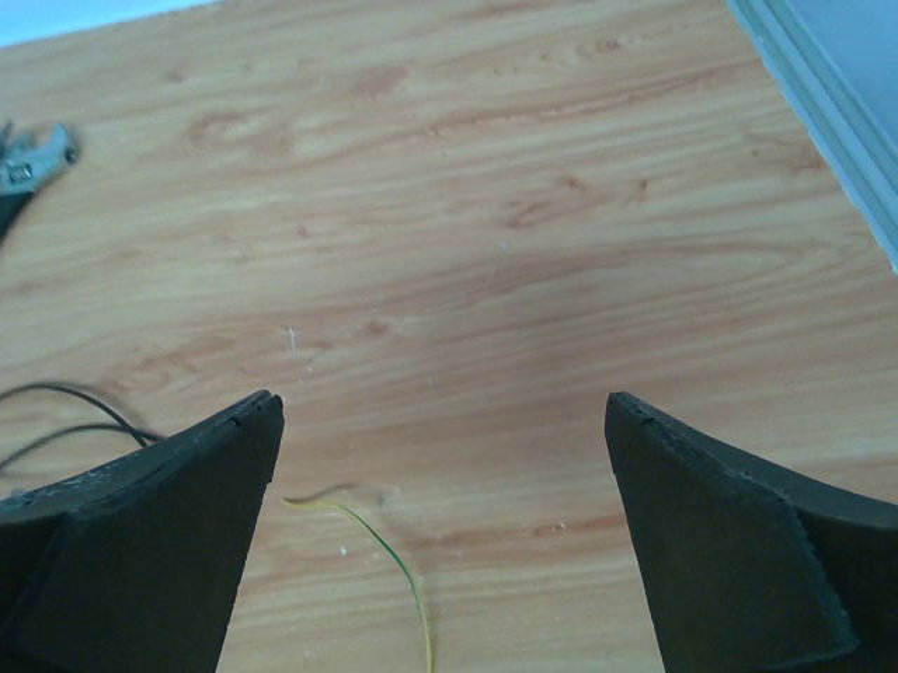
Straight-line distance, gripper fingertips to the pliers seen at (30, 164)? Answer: about 37.5 cm
